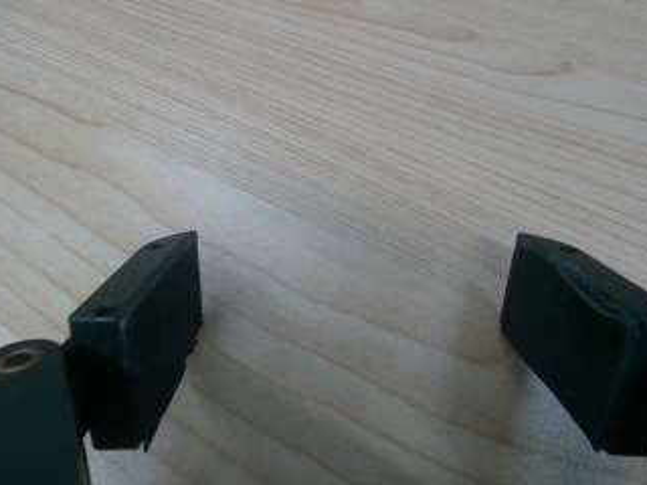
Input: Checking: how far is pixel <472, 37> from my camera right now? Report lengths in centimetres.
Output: 15 centimeters
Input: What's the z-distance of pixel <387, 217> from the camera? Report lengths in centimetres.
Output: 12 centimeters
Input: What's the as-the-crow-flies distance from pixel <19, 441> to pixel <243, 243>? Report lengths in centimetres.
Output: 7 centimeters
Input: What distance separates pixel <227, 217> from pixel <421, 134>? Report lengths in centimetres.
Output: 6 centimeters
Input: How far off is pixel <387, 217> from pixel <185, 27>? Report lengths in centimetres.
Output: 10 centimeters
